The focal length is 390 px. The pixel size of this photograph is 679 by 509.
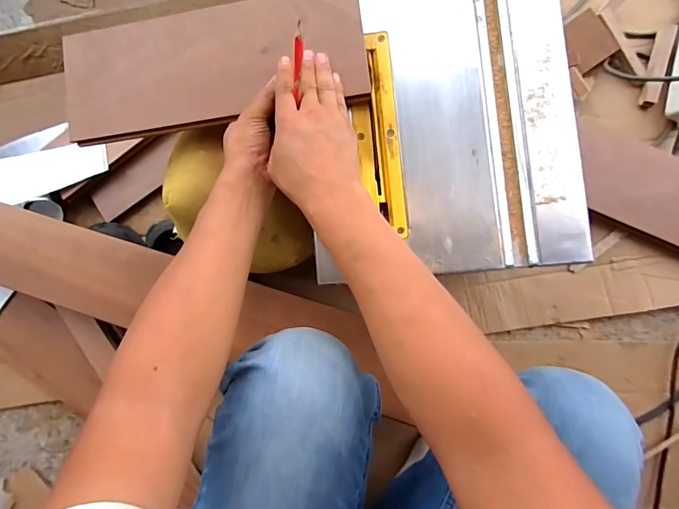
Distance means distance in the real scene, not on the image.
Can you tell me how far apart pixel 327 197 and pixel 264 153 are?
114 millimetres

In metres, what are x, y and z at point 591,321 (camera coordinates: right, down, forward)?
(0.423, 0.111, 0.691)

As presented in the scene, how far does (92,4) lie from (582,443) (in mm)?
1018

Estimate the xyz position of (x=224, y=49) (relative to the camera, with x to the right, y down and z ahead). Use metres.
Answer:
(-0.131, -0.233, 0.426)

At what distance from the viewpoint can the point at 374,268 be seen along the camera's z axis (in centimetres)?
31.9

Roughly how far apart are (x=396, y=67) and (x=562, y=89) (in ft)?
0.59

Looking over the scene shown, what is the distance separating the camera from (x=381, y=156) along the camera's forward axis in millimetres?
439

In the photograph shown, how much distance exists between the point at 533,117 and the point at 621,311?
42.0 cm

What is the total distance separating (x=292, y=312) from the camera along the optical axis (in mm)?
592

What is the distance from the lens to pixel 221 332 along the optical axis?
35.0 cm

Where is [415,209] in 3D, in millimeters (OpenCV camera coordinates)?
(83, -51, 438)

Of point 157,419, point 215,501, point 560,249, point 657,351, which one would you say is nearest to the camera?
point 157,419

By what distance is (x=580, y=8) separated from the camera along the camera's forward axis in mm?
651

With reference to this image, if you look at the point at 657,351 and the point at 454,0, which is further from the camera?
the point at 657,351

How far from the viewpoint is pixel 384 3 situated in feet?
1.42

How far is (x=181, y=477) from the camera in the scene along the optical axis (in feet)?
0.98

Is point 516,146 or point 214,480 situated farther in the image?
point 516,146

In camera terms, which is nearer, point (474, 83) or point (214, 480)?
point (214, 480)

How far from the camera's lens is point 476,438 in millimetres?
274

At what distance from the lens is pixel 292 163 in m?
0.36

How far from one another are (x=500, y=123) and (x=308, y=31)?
0.23 meters

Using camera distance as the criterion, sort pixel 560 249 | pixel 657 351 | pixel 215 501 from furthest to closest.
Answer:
1. pixel 657 351
2. pixel 560 249
3. pixel 215 501

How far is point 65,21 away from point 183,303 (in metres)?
0.70
